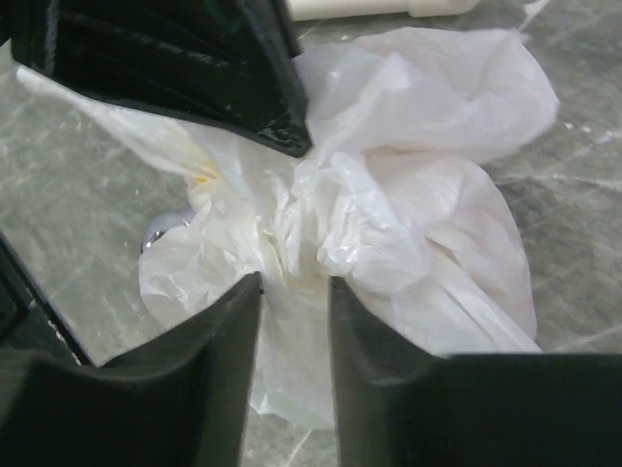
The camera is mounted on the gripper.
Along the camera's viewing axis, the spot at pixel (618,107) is 272 millimeters out.
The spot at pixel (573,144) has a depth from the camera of 275 millimeters.
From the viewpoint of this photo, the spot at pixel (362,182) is 126 millimeters away.
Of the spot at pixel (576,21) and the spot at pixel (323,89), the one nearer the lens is the spot at pixel (323,89).
